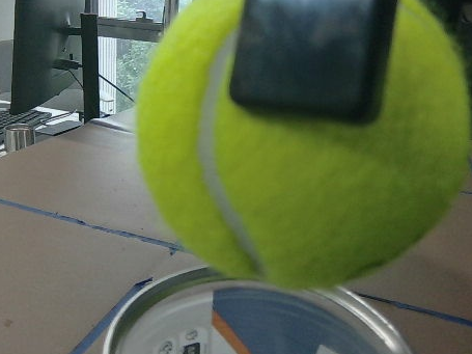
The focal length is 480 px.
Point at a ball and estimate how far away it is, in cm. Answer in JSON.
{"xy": [286, 200], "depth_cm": 12.7}
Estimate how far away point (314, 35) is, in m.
0.111
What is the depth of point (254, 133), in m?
0.125
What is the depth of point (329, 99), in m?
0.112
